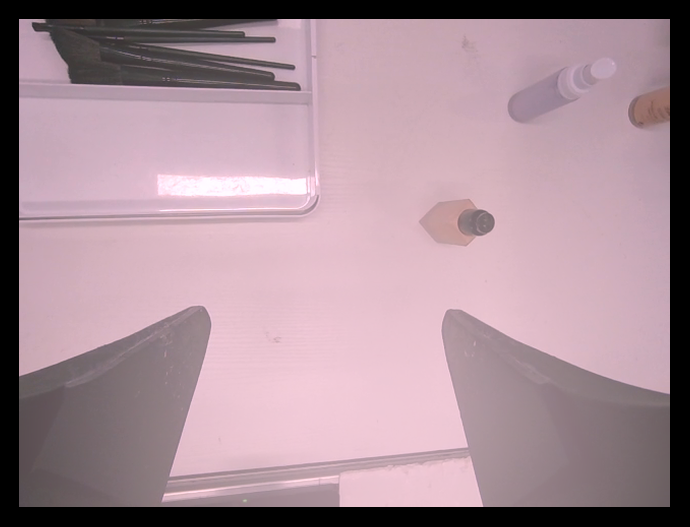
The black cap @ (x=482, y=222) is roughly 3cm across.
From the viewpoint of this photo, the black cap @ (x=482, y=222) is 32cm away.
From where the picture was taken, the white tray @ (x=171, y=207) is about 36cm away.
